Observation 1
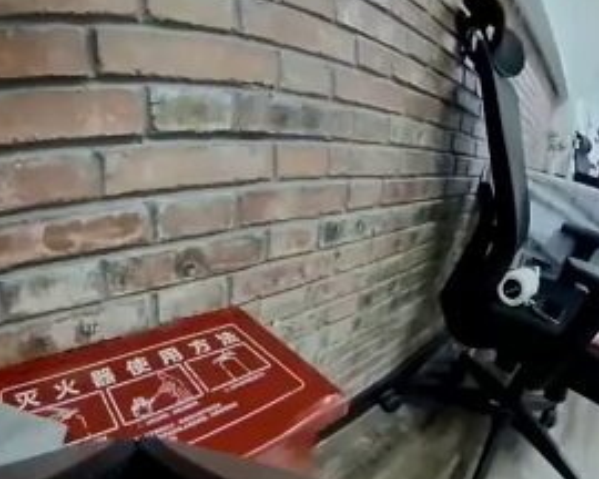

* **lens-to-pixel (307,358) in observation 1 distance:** 701 millimetres
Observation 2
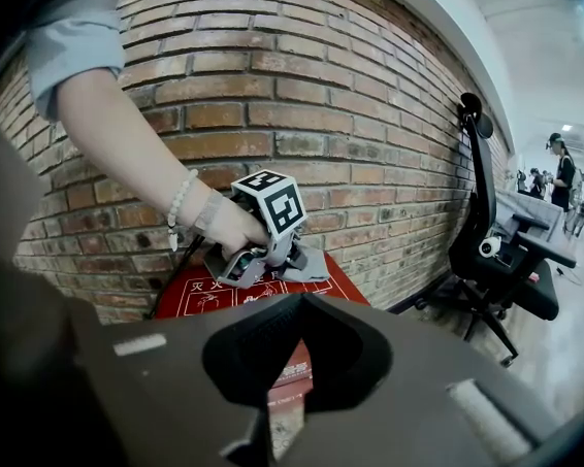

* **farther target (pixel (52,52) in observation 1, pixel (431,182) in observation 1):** Pixel (431,182) in observation 1
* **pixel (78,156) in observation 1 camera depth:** 272 millimetres
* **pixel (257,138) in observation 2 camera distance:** 272 millimetres
